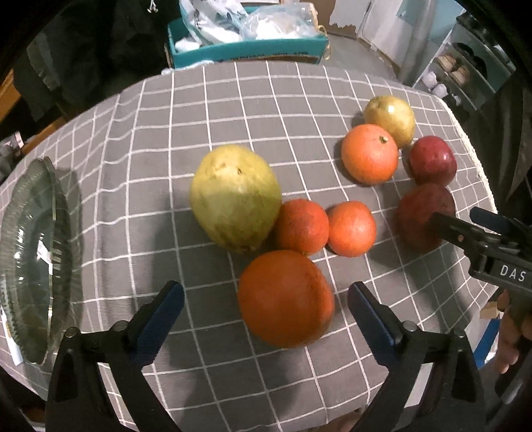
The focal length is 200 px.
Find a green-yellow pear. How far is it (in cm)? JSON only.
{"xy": [236, 196], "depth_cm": 11.3}
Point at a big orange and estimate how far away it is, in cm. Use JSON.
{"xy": [285, 299], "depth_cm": 10.0}
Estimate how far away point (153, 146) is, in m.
0.167
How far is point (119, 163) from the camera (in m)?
0.154
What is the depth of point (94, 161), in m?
0.156
